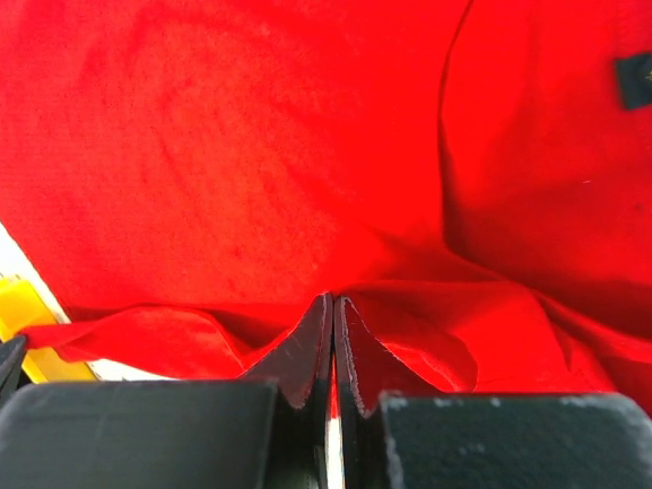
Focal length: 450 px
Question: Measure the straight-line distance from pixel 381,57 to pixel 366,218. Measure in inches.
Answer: 2.9 in

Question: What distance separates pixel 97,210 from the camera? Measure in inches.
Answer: 14.7 in

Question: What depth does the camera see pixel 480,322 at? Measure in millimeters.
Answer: 196 mm

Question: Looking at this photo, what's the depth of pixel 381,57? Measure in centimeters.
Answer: 17.5 cm

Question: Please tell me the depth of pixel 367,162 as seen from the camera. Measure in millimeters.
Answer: 201 mm

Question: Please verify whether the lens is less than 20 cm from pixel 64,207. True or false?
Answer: false

